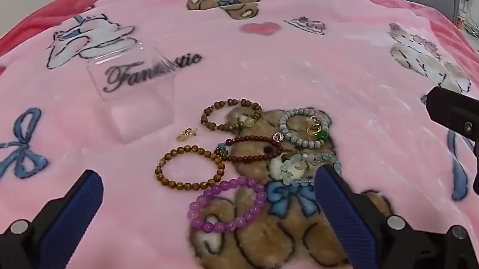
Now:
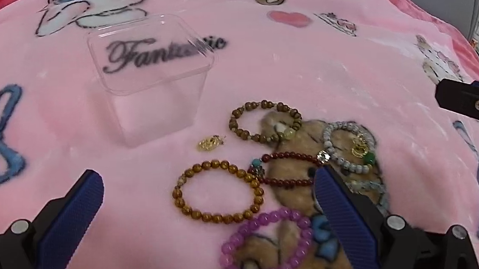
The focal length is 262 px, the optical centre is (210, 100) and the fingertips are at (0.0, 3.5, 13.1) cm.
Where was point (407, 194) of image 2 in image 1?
[361, 162]
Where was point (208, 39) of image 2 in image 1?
[186, 56]
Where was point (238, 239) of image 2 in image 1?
[203, 200]
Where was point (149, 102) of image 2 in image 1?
[139, 109]
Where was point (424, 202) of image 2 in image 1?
[380, 169]
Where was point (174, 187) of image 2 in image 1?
[156, 167]
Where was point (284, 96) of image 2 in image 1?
[249, 94]
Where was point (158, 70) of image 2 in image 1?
[146, 85]
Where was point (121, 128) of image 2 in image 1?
[118, 131]
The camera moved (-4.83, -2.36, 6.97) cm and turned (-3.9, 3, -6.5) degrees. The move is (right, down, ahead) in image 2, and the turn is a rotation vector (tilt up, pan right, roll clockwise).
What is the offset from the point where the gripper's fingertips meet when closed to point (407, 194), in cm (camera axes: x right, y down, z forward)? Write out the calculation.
Same point in image 1: (361, 162)
Lens distortion: too large to triangulate
Depth ≈ 19.0 cm
Right of the camera ≈ 19.4 cm
Down from the camera ≈ 9.3 cm
Offset = (right, down, depth) - fingertips = (19.4, 9.3, 19.0) - (0.0, 3.5, 13.1) = (19.4, 5.8, 5.9) cm
Would closing now pinch that exact spot? no
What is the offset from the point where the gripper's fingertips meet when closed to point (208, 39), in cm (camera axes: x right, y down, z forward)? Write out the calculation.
Same point in image 1: (186, 56)
Lens distortion: small
With the camera's turn undone = (186, 56) rotated by (3.9, -3, 6.5) degrees = (178, 34)
Disparity in x = 178 - 208 = -30 px
Pixels from centre = 178 - 210 = -32 px
Depth = (focal length × move right - pixels from centre × move ahead) / disparity = (262 × (-4.83) - (-32) × 6.97) / (-30) = (-1265.46 - (-223.04)) / (-30) = -1042.42 / (-30) = 34.7 cm
Right of the camera ≈ -0.3 cm
Down from the camera ≈ -8.2 cm
Offset = (right, down, depth) - fingertips = (-0.3, -8.2, 34.7) - (0.0, 3.5, 13.1) = (-0.3, -11.7, 21.6) cm
Would closing now pinch that exact spot? no
